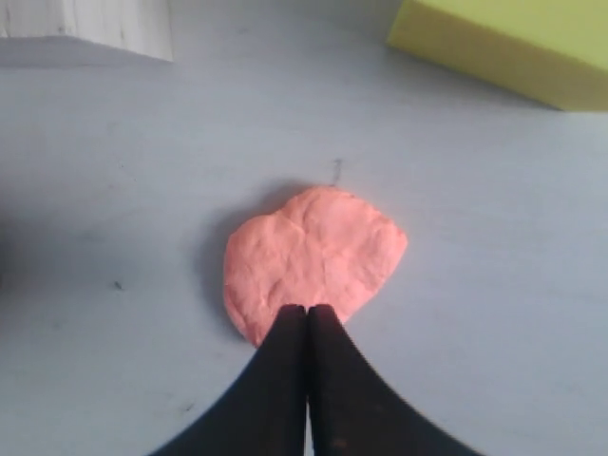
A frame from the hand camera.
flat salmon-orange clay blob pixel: column 319, row 253
